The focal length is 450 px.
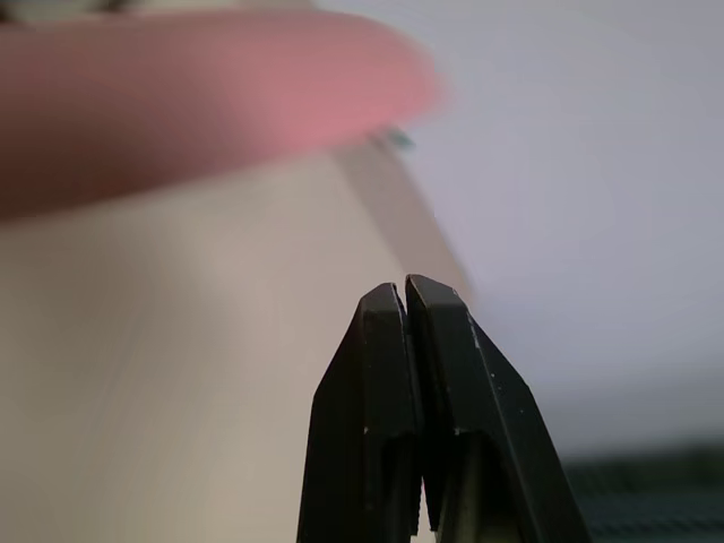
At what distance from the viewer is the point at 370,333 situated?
0.237 feet

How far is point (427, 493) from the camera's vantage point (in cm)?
6.7

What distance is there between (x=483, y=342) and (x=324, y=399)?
0.089ft

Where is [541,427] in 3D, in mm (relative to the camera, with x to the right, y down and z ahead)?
(26, 22, 62)

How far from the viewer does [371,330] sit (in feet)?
0.239

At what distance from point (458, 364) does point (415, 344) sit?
0.035 ft

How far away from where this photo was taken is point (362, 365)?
67 millimetres

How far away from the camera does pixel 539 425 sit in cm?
6.2

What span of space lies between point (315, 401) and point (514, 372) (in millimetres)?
30

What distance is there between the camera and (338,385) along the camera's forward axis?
2.65 inches

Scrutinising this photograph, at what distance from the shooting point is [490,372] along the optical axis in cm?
6.7

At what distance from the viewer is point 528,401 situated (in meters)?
0.064

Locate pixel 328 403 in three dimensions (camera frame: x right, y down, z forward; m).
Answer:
(-0.004, 0.019, 0.065)

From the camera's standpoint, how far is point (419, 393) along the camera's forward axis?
6.8 cm

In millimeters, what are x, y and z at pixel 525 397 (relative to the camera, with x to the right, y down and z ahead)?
(25, 18, 65)
